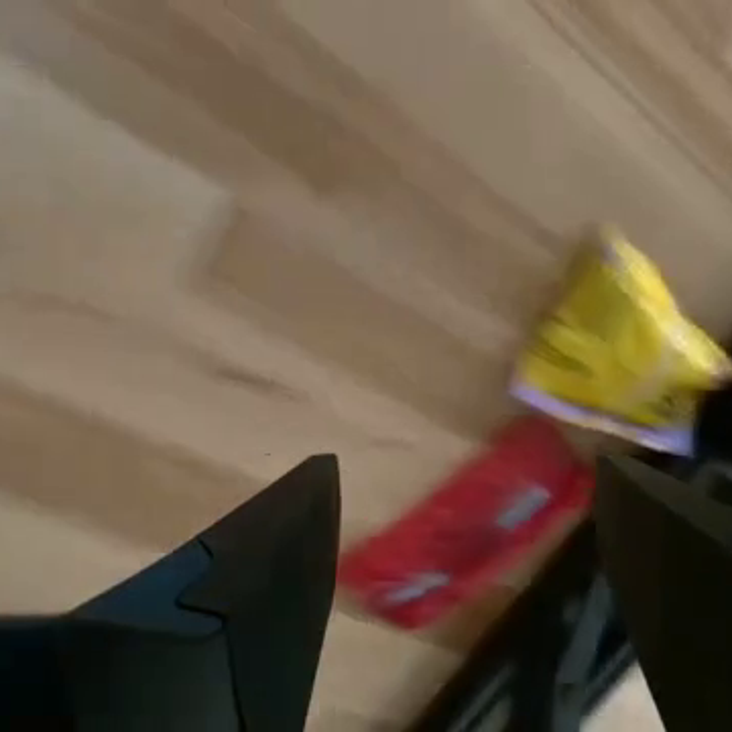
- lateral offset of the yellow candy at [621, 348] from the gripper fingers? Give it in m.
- My estimate is 0.067 meters to the right.
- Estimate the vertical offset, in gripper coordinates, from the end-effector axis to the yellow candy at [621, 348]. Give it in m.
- It's 0.025 meters down.
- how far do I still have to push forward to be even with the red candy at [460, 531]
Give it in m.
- 0.154 meters from the fingertips.
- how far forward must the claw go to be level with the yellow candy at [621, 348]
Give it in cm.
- Around 14.0 centimeters to go.
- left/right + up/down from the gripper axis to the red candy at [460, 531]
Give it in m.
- Go 0.010 meters to the right and 0.116 meters down.
